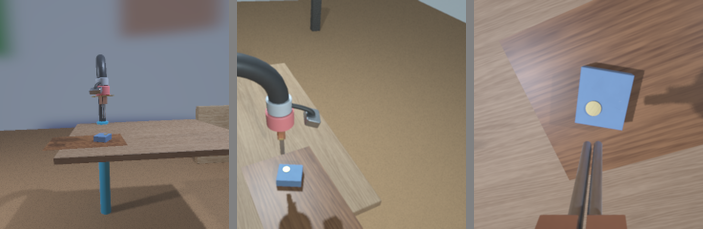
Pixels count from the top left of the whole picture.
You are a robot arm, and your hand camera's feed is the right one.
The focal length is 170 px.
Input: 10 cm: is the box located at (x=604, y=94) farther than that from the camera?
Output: yes
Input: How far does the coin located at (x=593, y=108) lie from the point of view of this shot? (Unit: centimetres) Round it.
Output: about 23 cm
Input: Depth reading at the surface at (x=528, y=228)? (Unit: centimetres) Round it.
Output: about 37 cm
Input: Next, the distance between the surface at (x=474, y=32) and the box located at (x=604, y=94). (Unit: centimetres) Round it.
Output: about 20 cm
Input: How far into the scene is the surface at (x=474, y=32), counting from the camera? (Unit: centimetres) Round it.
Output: about 25 cm
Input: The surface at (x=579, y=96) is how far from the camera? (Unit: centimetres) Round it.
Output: about 23 cm
